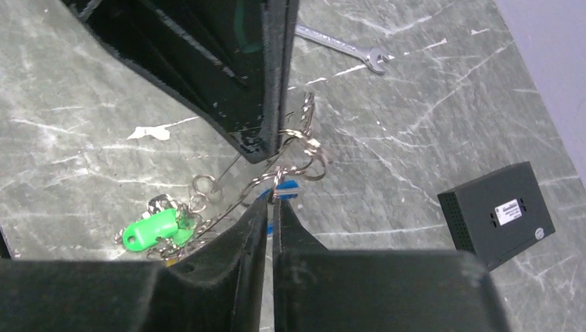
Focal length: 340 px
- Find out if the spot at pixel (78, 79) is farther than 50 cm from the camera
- No.
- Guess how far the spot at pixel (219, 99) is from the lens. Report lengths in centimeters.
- Roughly 12.5 cm.
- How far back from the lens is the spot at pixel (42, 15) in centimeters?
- It's roughly 27.3 cm from the lens.
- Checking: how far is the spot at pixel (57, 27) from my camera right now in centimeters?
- It's 27.6 cm away.
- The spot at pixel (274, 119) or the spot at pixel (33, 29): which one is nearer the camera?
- Going with the spot at pixel (274, 119).
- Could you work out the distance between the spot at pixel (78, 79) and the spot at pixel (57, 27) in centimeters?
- Approximately 4.8 cm.
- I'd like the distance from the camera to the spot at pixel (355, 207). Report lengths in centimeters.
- Depth: 36.2 cm.
